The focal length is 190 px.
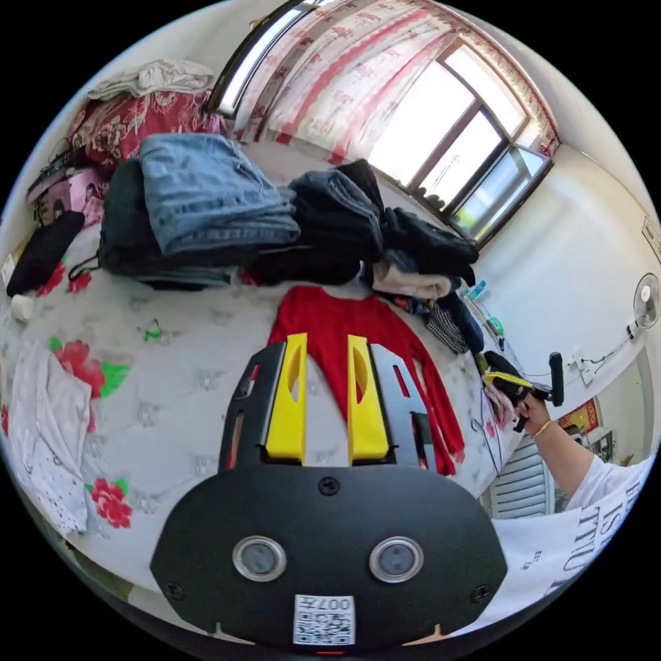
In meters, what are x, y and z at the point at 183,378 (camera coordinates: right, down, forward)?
(-0.269, 0.077, 0.283)

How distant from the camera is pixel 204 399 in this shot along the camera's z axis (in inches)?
11.22

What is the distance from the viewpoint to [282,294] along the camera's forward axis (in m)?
0.531

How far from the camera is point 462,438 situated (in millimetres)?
503

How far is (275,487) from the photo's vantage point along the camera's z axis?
4.4cm

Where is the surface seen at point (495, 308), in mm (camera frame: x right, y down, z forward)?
(1846, -310, 1725)

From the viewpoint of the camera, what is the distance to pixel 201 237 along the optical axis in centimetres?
26.1

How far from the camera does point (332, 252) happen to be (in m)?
0.558

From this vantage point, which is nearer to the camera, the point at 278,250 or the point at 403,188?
the point at 278,250

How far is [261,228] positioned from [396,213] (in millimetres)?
500

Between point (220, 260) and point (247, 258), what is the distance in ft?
0.265

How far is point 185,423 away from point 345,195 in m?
0.638

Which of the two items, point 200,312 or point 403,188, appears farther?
point 403,188

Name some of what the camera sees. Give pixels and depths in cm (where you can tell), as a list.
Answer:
- white garment (45, 420)
- red long sleeve (344, 330)
- flowered bed (172, 413): 24.1 cm

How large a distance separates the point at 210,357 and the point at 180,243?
0.215 metres

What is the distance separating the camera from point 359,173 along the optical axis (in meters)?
0.462

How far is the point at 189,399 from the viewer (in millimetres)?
270

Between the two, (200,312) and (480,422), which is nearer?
(200,312)
